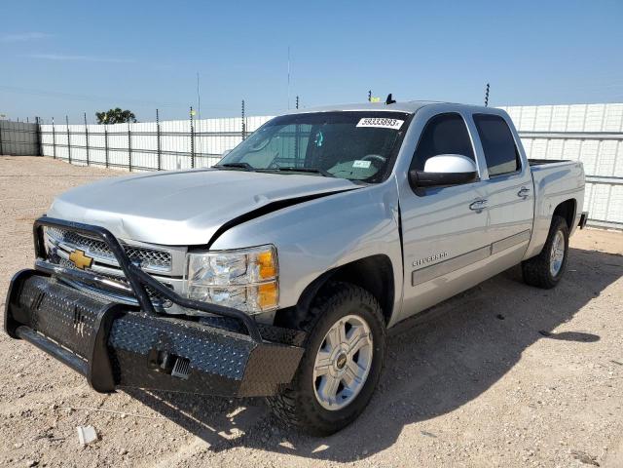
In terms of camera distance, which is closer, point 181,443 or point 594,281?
point 181,443

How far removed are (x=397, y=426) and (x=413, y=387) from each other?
490 mm

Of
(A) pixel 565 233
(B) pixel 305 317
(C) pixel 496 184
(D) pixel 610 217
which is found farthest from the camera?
(D) pixel 610 217

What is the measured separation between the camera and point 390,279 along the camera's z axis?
3057 millimetres

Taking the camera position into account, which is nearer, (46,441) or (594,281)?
(46,441)

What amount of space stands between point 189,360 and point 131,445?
2.68 feet

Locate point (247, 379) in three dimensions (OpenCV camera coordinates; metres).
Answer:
(-0.28, 0.63, 2.19)

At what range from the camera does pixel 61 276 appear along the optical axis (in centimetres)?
282

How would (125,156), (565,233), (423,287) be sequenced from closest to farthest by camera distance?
(423,287), (565,233), (125,156)

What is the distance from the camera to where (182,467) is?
2.49m

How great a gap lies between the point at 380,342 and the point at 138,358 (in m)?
1.38

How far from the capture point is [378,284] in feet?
10.2

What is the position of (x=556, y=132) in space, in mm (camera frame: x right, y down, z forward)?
(4894, -2034, 10055)

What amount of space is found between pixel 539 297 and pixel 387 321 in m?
2.91

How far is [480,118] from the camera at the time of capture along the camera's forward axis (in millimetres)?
4254

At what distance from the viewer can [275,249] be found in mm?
2318

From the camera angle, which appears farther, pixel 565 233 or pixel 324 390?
pixel 565 233

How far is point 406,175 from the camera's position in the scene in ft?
10.5

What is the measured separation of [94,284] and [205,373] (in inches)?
35.2

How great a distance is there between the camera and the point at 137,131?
23.9 metres

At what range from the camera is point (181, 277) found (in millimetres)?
2334

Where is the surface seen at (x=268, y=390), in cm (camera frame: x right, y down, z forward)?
(-20, 72, 232)

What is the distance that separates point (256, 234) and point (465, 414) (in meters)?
1.77
